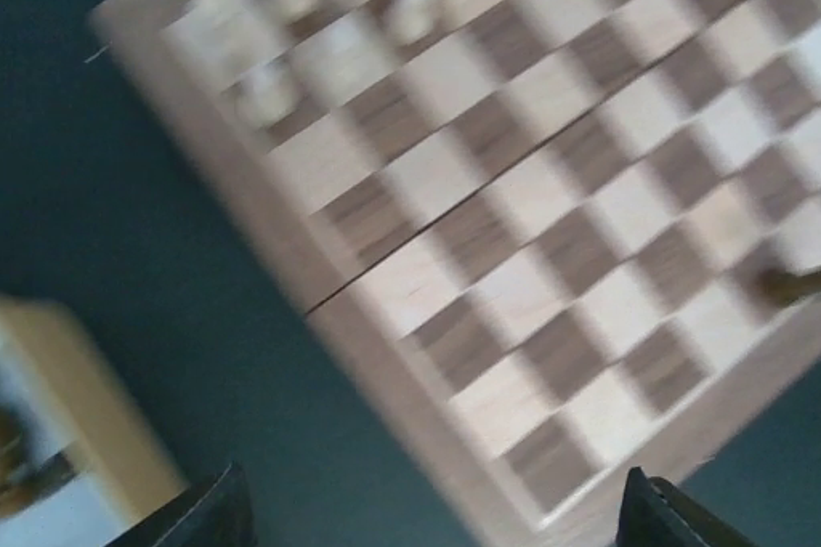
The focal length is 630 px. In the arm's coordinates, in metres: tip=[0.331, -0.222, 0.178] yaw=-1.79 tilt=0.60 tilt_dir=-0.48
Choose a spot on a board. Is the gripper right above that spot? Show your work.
Board: at (523, 223)
Going straight down, the gripper lands at: (372, 423)
Gap right in the image: about 0.058 m
Gap up in the image: about 0.081 m
Image right, in the arm's axes = (cos(yaw), sin(yaw)) = (cos(-1.79), sin(-1.79)) = (-0.217, -0.976)
Image up, in the arm's axes = (-sin(yaw), cos(yaw)) = (0.976, -0.217)
Move = gap right * image right + gap up * image up = 0.058 * (-0.217, -0.976) + 0.081 * (0.976, -0.217) = (0.066, -0.074) m
New position = tip + move = (0.331, -0.222) + (0.066, -0.074) = (0.397, -0.296) m
Distance to move = sqrt(0.066^2 + (-0.074)^2) = 0.099 m
Lined up (within 0.02 m)? 0.099 >= 0.02, so no
